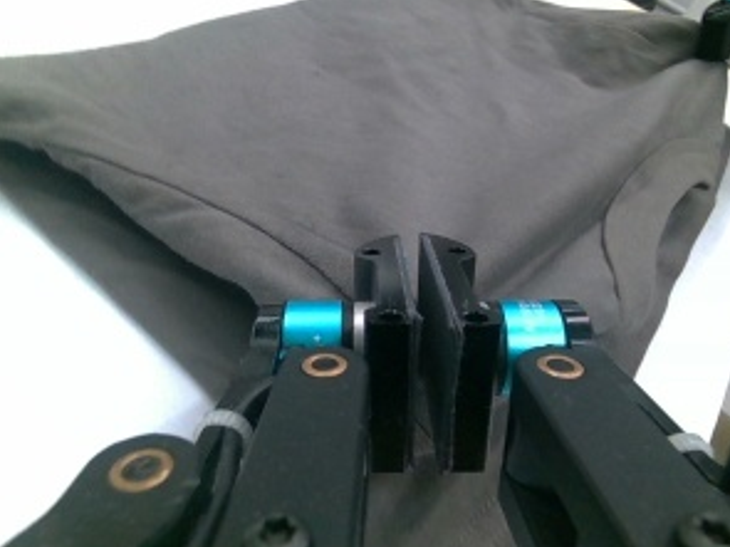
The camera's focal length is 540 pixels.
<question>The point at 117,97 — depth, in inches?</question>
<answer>7.5</answer>
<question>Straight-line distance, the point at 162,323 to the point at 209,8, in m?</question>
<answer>0.184</answer>
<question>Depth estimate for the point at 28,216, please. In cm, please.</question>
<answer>15.3</answer>
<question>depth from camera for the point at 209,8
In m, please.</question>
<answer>0.259</answer>
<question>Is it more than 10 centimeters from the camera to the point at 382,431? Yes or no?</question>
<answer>no</answer>
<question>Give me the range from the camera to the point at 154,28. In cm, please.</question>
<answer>23.5</answer>
